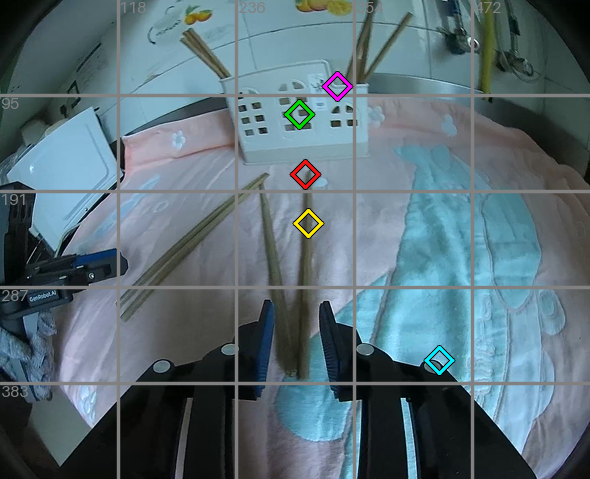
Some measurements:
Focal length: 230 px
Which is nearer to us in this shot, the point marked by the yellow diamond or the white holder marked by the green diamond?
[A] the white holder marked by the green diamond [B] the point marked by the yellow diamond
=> [B]
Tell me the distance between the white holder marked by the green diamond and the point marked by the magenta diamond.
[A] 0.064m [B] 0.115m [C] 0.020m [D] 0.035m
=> [A]
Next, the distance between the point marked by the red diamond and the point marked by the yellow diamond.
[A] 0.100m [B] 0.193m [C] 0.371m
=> [A]
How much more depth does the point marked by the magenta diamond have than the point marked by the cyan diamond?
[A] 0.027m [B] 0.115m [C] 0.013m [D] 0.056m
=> [B]
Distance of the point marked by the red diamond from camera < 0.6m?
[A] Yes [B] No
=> [A]
